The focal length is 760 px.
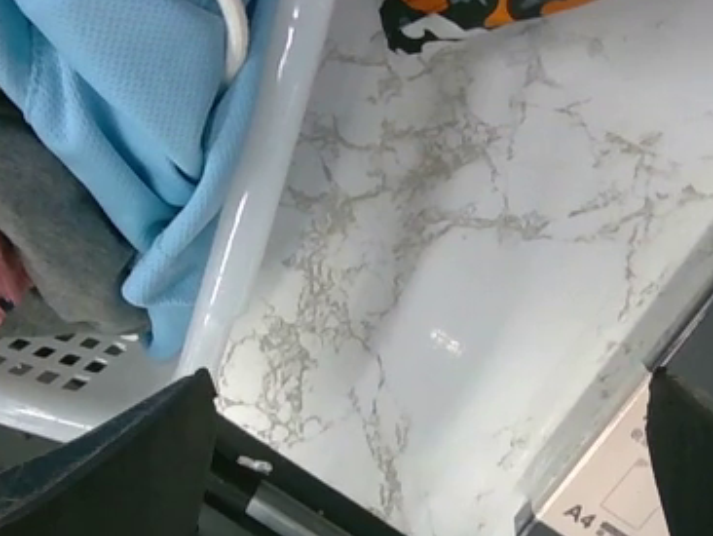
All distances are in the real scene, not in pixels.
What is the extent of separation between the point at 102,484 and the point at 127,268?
17.4 cm

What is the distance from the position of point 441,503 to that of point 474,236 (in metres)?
0.132

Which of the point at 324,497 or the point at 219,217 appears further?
the point at 324,497

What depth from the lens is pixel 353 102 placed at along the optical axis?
34.9 centimetres

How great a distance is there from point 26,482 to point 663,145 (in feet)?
0.992

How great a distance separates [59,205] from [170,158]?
0.130 ft

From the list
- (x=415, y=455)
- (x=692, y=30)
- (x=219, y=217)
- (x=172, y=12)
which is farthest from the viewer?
(x=415, y=455)

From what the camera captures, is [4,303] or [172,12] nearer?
[172,12]

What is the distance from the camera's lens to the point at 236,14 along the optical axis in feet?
0.725

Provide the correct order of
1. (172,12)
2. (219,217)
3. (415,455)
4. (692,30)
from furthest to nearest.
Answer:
(415,455) > (692,30) > (219,217) > (172,12)

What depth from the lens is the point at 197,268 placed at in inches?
10.42

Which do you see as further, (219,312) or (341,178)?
(341,178)

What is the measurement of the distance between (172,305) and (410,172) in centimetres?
13.3

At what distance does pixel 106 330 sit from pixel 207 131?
8.9 cm

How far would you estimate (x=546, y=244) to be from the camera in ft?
1.126

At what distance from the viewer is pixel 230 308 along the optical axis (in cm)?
26.1

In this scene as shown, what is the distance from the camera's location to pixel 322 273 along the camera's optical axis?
0.362 metres

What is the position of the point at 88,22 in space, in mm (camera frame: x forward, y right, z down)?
(204, -68, -63)

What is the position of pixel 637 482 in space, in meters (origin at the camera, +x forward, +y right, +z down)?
(0.309, 0.119, 0.091)

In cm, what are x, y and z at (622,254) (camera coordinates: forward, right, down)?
(33.8, 12.2, -0.6)

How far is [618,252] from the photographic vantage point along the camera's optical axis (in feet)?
1.109

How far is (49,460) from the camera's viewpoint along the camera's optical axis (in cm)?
10.6

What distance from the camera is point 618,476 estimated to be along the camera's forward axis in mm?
310
